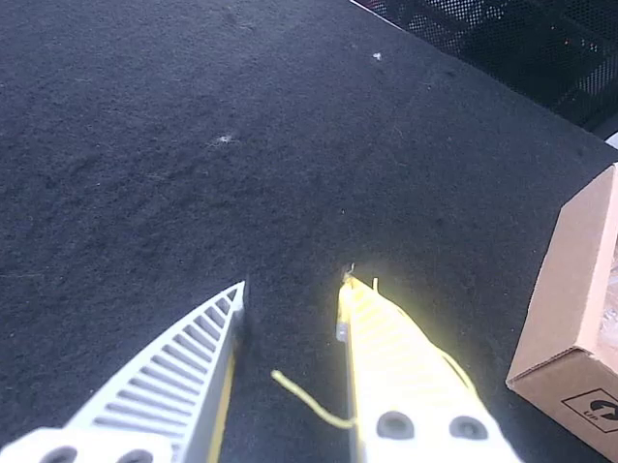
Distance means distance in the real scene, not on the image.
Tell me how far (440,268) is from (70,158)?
21.0 cm

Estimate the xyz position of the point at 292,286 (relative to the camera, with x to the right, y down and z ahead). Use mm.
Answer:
(-9, 28, 221)

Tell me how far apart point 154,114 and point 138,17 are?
9.9 cm

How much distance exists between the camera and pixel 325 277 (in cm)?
22.9

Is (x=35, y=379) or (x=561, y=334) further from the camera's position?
(x=561, y=334)

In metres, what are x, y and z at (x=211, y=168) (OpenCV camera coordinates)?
(-0.056, -0.036, 0.249)

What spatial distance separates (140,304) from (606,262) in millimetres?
221

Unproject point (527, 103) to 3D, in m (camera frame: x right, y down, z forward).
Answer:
(0.187, -0.110, 0.382)

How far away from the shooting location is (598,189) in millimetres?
278

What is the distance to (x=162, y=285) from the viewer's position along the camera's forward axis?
0.202 meters

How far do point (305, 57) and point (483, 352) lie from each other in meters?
0.240

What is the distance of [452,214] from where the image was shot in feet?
0.927

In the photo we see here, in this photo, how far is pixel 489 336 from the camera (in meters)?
0.237

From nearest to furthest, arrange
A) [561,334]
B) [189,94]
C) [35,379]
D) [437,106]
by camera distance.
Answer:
[35,379] → [561,334] → [189,94] → [437,106]

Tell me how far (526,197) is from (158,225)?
0.247 metres

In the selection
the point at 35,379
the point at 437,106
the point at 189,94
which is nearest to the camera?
the point at 35,379

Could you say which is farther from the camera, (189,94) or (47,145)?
(189,94)

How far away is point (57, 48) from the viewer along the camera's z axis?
27.1 cm

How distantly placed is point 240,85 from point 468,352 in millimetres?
217

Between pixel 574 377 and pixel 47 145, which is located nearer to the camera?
pixel 574 377

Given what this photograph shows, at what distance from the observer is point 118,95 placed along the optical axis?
10.33 inches

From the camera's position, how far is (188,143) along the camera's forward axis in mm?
255

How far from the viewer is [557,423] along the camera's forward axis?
219 millimetres
